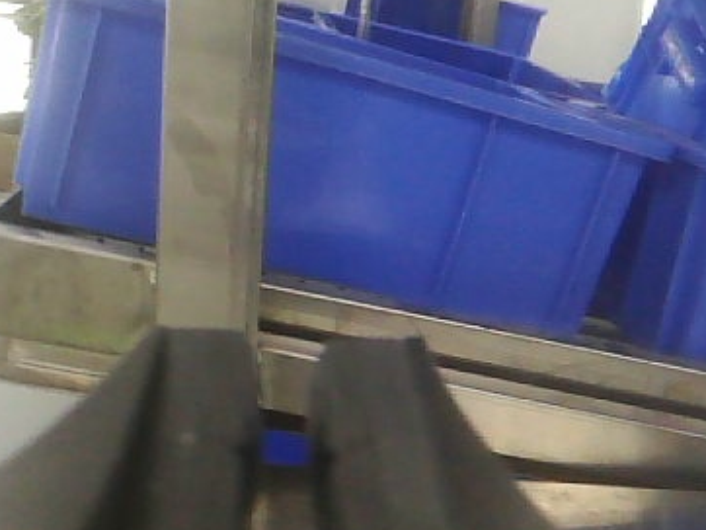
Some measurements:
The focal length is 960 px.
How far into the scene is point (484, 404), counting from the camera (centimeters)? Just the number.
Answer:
63.0
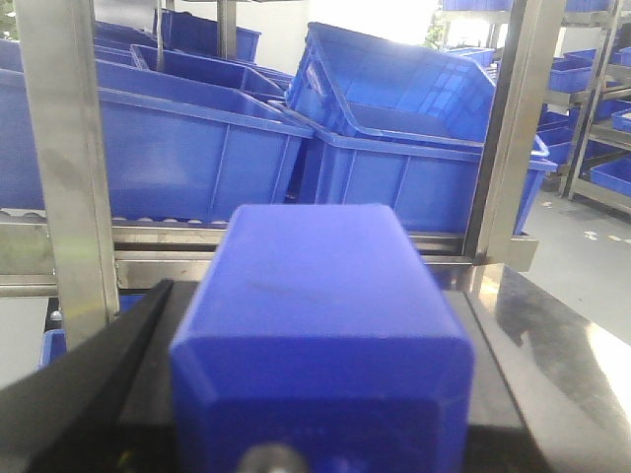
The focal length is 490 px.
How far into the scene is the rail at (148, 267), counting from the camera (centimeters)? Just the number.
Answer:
60.3
